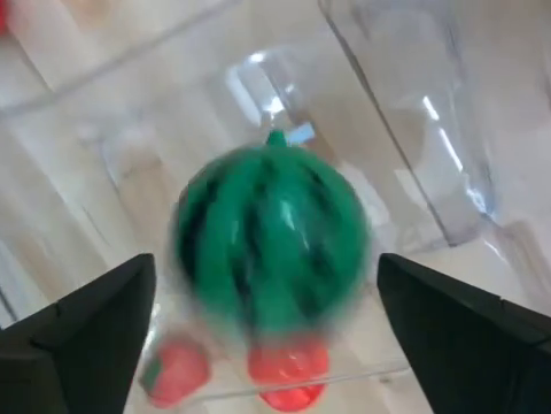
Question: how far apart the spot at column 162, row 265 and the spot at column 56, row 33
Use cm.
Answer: My estimate is 17.2 cm.

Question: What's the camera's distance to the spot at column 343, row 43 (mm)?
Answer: Depth: 210 mm.

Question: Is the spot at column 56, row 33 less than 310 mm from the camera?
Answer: Yes

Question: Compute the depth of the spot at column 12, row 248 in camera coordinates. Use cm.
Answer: I'd say 28.8 cm.

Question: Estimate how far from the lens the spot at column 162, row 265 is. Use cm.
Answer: 27.2 cm.

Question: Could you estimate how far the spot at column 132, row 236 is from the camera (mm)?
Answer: About 268 mm from the camera.

